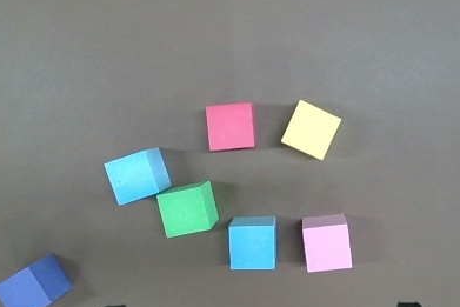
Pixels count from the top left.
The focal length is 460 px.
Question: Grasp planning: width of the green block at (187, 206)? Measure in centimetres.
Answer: 7.2 cm

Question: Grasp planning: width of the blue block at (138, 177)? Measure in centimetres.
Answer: 7.6 cm

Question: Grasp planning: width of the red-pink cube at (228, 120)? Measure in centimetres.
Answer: 6.1 cm

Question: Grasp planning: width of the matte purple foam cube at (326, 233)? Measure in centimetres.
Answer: 6.0 cm

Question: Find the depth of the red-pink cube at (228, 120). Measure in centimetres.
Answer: 60.2 cm

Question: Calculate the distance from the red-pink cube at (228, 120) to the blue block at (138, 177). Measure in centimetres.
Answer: 14.4 cm

